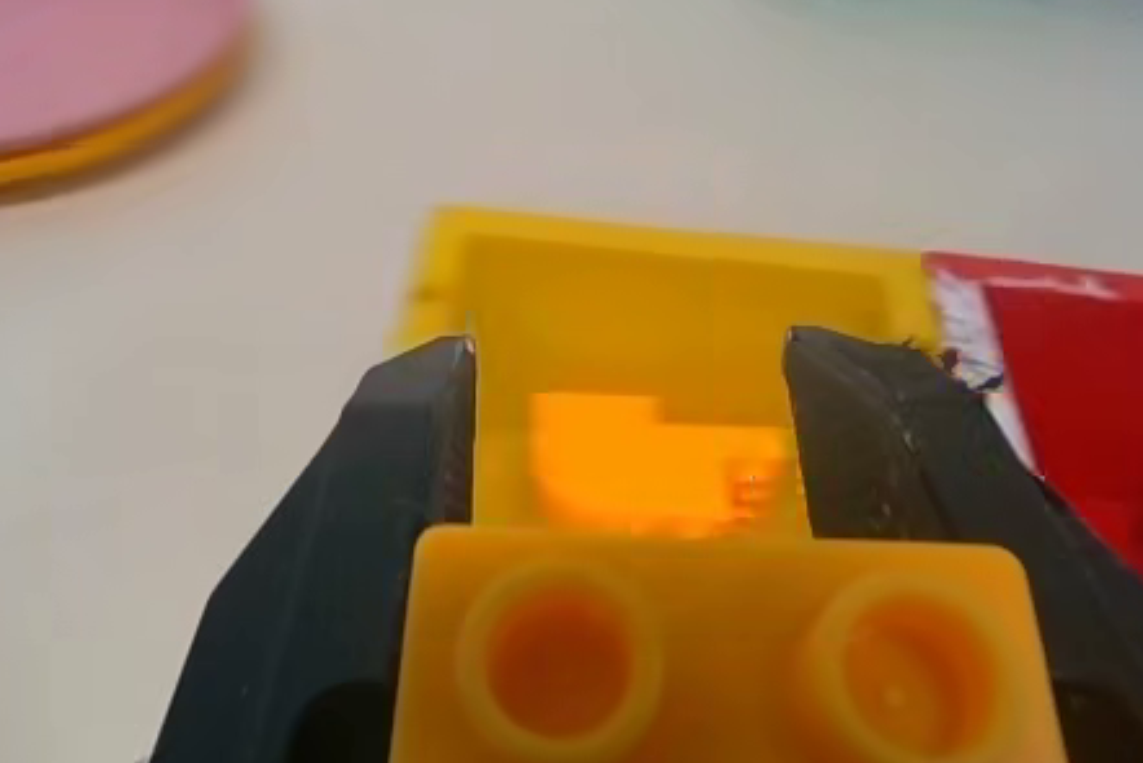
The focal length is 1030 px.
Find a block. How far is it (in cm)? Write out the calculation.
Pixel: (632, 709)
Edge pixels: (396, 708), (1053, 708)
Size in the image = 1053 - 396 = 657 px
True size ≈ 3.7 cm
Depth = focal length · true size / size in the image = 1030 · 3.7 / 657 = 5.8 cm
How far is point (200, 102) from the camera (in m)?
0.43
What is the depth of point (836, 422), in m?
0.09
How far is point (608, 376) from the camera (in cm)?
28.9
